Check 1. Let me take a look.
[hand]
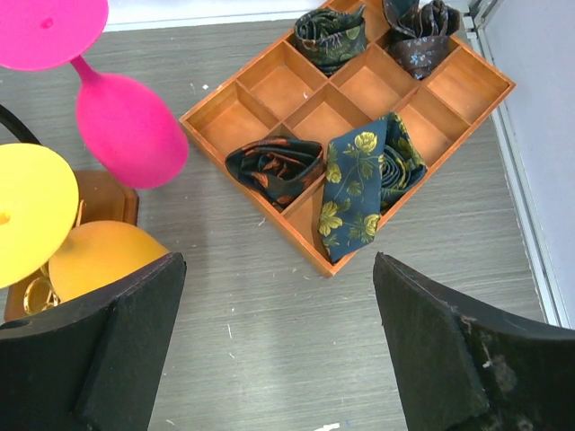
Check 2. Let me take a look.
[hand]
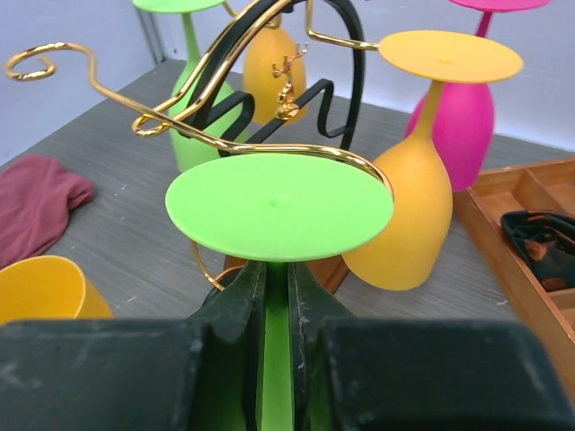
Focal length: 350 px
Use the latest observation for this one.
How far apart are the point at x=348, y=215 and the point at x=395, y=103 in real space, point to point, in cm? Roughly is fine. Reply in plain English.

Roughly 60 cm.

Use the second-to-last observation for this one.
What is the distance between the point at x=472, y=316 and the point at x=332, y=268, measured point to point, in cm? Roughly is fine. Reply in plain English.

Approximately 31 cm.

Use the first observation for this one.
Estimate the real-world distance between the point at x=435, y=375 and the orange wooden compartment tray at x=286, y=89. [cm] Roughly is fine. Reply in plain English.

I get 46 cm.

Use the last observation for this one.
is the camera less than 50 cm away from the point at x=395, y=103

nope

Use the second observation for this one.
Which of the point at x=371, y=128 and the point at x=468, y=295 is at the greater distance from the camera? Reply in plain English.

The point at x=371, y=128.

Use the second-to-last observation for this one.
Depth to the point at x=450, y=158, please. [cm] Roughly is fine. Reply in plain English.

47 cm, roughly.

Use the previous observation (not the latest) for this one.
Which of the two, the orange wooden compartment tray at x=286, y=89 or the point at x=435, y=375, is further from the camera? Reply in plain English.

The orange wooden compartment tray at x=286, y=89 is deeper.

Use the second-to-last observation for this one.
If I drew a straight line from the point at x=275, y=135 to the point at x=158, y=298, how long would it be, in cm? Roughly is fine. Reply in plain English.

The distance is about 34 cm.

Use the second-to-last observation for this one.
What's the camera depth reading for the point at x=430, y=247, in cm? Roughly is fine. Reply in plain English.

It's roughly 44 cm from the lens.

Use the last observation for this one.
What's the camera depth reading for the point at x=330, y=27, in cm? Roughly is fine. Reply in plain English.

Roughly 61 cm from the viewpoint.

